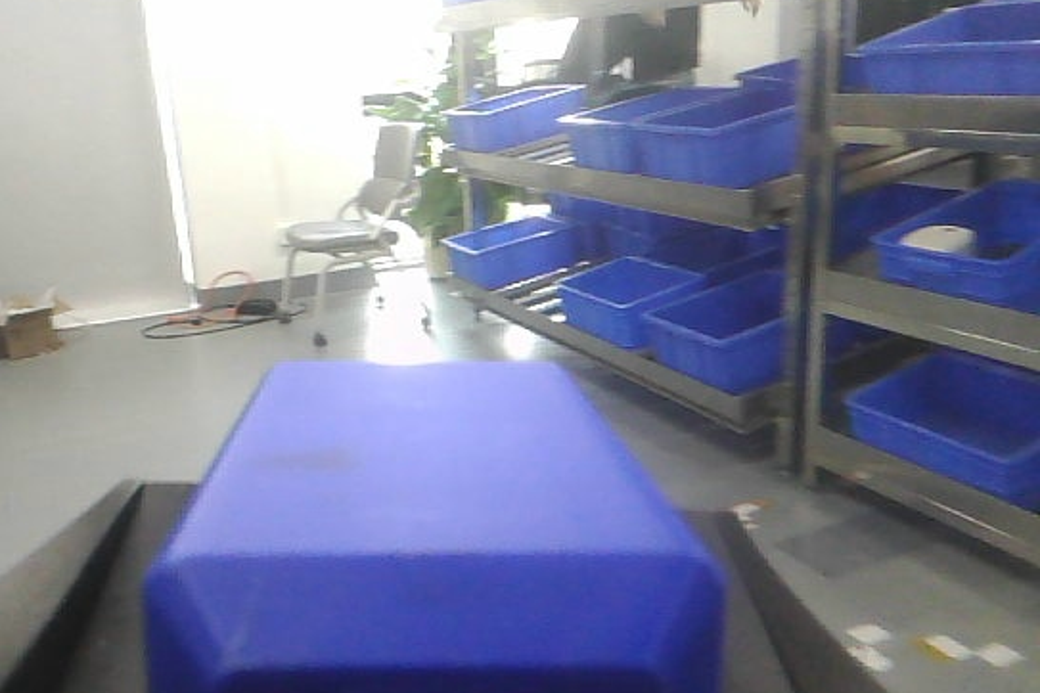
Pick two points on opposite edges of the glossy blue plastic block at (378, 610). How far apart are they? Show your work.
Real size ≈ 4.2 cm
Edge pixels: (146, 610), (723, 610)
Size in the image = 723 - 146 = 577 px
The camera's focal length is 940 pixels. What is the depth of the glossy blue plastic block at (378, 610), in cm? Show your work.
Depth = focal length * real size / size in the image = 940 * 4.2 / 577 = 6.8 cm
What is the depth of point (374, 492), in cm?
8.2
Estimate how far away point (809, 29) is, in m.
2.03
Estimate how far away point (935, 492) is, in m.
2.01
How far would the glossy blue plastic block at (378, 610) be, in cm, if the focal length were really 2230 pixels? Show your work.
Depth = focal length * real size / size in the image = 2230 * 4.2 / 577 = 16.2 cm
